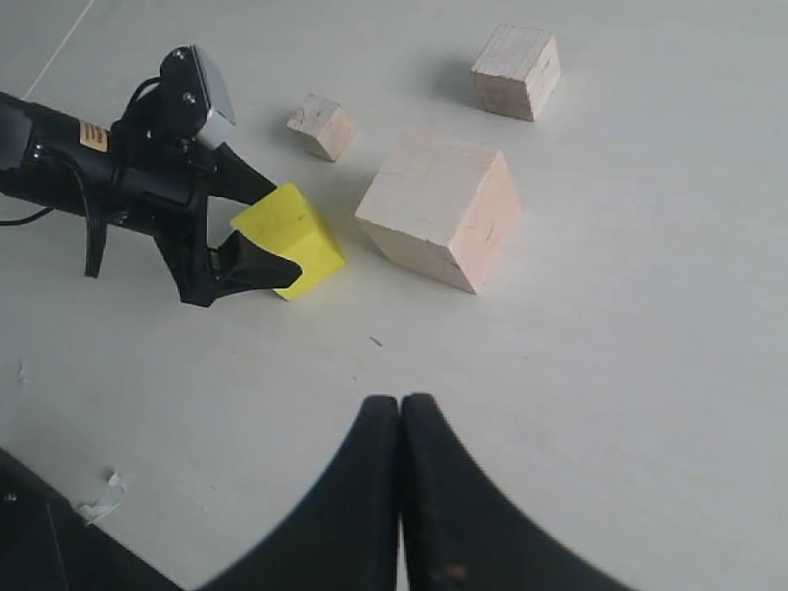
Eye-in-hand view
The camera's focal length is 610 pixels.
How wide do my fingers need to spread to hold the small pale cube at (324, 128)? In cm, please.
5.4
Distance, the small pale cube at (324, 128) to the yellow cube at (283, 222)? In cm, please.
11.3
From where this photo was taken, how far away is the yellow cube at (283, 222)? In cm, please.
47.8
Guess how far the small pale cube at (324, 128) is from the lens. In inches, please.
21.3
